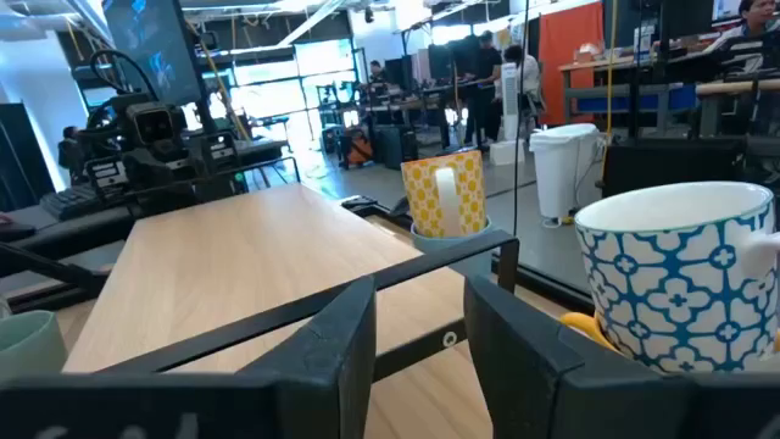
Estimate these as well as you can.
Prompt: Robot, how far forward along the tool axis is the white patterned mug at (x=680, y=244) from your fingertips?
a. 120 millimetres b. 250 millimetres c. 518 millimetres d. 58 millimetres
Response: d

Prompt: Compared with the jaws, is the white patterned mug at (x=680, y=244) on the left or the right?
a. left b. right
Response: b

